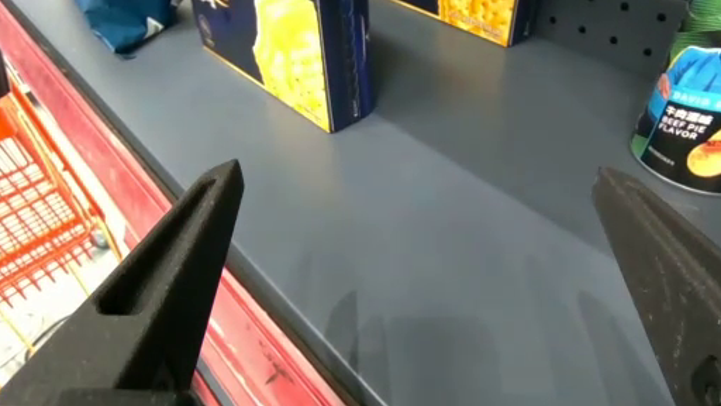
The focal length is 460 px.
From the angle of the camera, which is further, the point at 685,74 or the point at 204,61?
the point at 204,61

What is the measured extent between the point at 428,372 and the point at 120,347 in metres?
0.156

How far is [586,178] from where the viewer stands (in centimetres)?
27.1

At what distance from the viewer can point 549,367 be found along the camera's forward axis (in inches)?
7.86

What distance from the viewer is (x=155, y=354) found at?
79 millimetres

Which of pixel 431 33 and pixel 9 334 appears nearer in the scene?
pixel 431 33

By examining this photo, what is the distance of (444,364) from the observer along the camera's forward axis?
20.6 cm

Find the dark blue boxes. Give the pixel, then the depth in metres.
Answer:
[292,37], 0.295 metres

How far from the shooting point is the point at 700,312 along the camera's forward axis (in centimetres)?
7.9

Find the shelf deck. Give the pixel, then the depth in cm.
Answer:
(473, 222), 25.5 cm

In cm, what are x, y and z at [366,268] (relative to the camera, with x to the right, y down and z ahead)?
(0.4, 3.4, 24.0)

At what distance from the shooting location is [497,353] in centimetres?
20.6

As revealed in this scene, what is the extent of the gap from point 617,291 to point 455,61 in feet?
0.746

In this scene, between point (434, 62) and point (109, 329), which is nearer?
point (109, 329)

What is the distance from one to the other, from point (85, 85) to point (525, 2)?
37.6 centimetres

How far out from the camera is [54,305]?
136.7 centimetres

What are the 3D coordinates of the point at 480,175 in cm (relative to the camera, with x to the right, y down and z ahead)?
(7.5, -1.7, 28.0)

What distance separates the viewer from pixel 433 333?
0.215 metres

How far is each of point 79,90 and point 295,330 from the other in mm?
287
